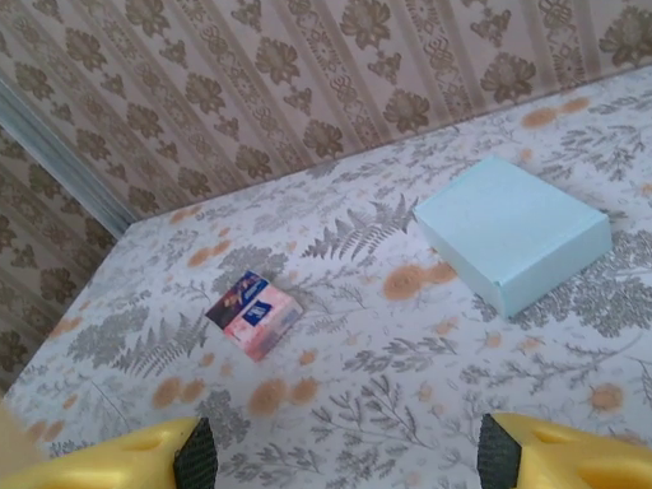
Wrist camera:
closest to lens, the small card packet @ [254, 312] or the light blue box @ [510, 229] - The light blue box
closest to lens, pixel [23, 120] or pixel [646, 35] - Pixel [646, 35]
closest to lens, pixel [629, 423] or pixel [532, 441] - Pixel [532, 441]
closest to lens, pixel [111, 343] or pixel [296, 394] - Pixel [296, 394]
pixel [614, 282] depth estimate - 37.7 cm
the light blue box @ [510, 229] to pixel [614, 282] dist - 8.9 cm
